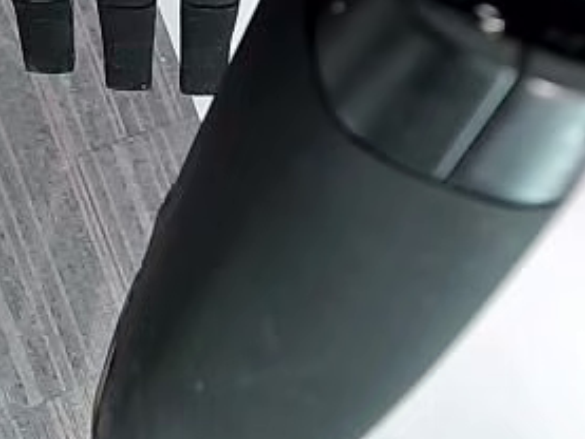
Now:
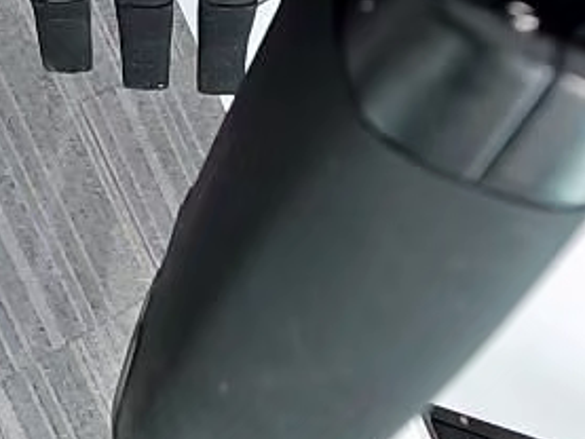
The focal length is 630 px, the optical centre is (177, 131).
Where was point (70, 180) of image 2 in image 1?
[61, 234]
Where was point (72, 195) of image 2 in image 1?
[62, 249]
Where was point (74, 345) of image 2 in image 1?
[52, 403]
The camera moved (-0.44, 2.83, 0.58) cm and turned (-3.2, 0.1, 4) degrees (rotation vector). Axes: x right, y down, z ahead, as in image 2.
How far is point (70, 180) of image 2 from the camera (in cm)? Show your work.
Same point in image 1: (61, 234)
Lens distortion: small
Without the rotation = (61, 234) rotated by (3.2, -0.1, -4) degrees = (67, 206)
Shift in y = 206 - 180 = 26 px
Pixels from centre = 206 - 131 = 75 px
Depth = (focal length * move down - pixels from centre * move ahead) / shift = (630 * 2.83 - 75 * 0.58) / 26 = (1782.9 - 43.5) / 26 = 1739.4 / 26 = 66.9 cm
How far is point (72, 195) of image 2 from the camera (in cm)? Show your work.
Same point in image 1: (62, 249)
Lens distortion: small
Without the rotation = (62, 249) rotated by (3.2, -0.1, -4) degrees = (69, 221)
Shift in y = 221 - 195 = 26 px
Pixels from centre = 221 - 131 = 90 px
Depth = (focal length * move down - pixels from centre * move ahead) / shift = (630 * 2.83 - 90 * 0.58) / 26 = (1782.9 - 52.2) / 26 = 1730.7 / 26 = 66.6 cm
